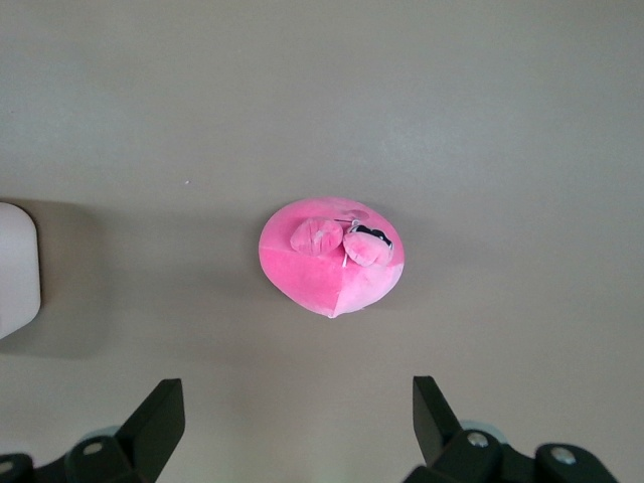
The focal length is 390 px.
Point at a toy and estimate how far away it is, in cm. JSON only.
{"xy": [332, 262], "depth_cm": 42.5}
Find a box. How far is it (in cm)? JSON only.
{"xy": [15, 268], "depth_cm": 54.0}
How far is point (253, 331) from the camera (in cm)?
61.0
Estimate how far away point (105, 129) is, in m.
0.568
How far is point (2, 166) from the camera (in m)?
0.584
